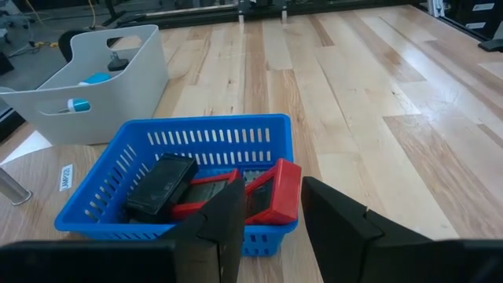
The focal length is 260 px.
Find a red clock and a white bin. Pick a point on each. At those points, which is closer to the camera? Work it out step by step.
Red clock: at (273, 192), depth: about 14.6 cm
White bin: at (122, 98), depth: about 27.6 cm
Depths: 14.6 < 27.6
Closer to the camera: red clock
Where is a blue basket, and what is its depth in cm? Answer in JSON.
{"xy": [241, 142], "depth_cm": 23.7}
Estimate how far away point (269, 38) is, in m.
0.538
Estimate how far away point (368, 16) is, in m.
0.590
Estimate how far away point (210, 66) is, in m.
0.457
